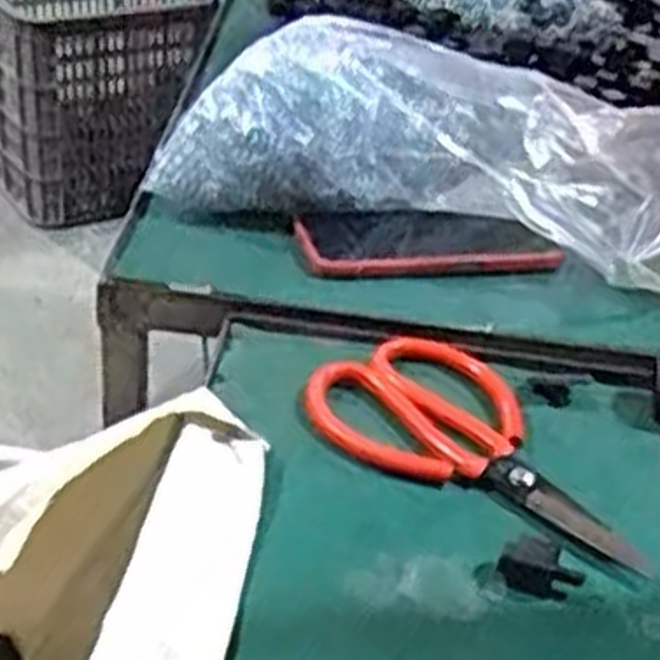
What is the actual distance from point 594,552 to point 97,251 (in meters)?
1.58

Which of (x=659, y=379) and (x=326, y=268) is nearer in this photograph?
(x=659, y=379)

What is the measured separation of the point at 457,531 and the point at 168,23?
5.607 feet

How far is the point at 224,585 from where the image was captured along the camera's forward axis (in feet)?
1.62

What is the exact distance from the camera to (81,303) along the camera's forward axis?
6.290 feet

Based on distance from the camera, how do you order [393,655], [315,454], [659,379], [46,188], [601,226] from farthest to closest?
[46,188], [601,226], [659,379], [315,454], [393,655]

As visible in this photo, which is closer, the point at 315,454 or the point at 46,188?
the point at 315,454

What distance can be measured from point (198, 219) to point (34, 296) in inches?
49.53

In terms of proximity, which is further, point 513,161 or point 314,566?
point 513,161

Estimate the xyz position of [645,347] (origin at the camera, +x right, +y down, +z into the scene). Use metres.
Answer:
(0.177, 0.010, 0.679)

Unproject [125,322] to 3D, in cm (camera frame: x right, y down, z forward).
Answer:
(-11.5, -0.3, 68.3)

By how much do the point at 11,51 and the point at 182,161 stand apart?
133.6cm

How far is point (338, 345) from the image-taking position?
0.64 m

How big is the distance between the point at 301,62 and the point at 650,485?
1.081 ft

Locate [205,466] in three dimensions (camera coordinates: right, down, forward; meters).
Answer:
(-0.059, 0.064, 0.564)

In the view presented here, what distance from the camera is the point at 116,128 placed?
82.16 inches

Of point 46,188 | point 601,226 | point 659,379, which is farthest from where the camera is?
point 46,188

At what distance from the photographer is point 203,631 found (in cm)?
47.5

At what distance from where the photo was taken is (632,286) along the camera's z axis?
70.8 centimetres

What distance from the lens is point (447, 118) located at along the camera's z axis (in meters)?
0.76

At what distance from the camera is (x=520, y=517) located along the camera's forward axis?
0.56 meters

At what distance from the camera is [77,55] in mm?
2065

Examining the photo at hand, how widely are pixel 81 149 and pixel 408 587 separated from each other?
64.90 inches
